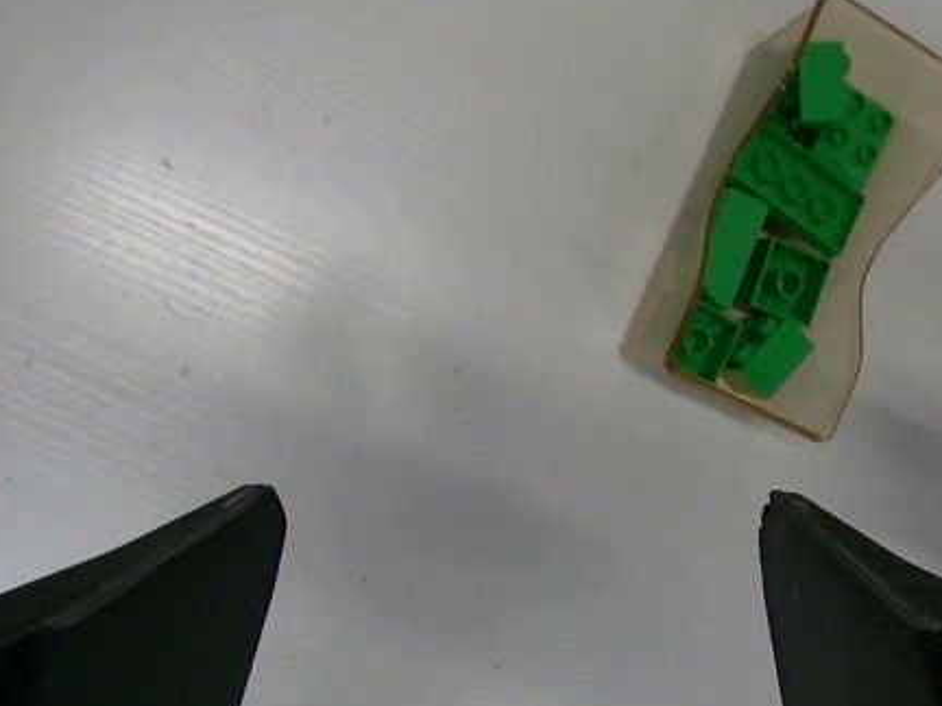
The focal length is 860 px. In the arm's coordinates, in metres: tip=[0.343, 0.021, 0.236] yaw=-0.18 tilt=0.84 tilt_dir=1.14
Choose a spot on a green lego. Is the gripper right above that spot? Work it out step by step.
Green lego: pixel (775, 168)
Where the gripper would land: (390, 417)
Gap right in the image ≈ 0.159 m
Gap up in the image ≈ 0.107 m
Image right, in the arm's axes = (cos(yaw), sin(yaw)) = (cos(-0.18), sin(-0.18)) = (0.984, -0.179)
Image up, in the arm's axes = (-sin(yaw), cos(yaw)) = (0.179, 0.984)
Move = gap right * image right + gap up * image up = 0.159 * (0.984, -0.179) + 0.107 * (0.179, 0.984) = (0.176, 0.077) m
New position = tip + move = (0.343, 0.021) + (0.176, 0.077) = (0.519, 0.098) m
Length of the move = sqrt(0.176^2 + 0.077^2) = 0.192 m
Lined up (within 0.02 m)? 0.192 >= 0.02, so no
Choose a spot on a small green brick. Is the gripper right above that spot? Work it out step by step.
Small green brick: pixel (790, 282)
Where the gripper would land: (390, 417)
Gap right in the image ≈ 0.173 m
Gap up in the image ≈ 0.060 m
Image right, in the arm's axes = (cos(yaw), sin(yaw)) = (cos(-0.18), sin(-0.18)) = (0.984, -0.179)
Image up, in the arm's axes = (-sin(yaw), cos(yaw)) = (0.179, 0.984)
Move = gap right * image right + gap up * image up = 0.173 * (0.984, -0.179) + 0.060 * (0.179, 0.984) = (0.181, 0.028) m
New position = tip + move = (0.343, 0.021) + (0.181, 0.028) = (0.524, 0.049) m
Length of the move = sqrt(0.181^2 + 0.028^2) = 0.183 m
Lined up (within 0.02 m)? 0.183 >= 0.02, so no
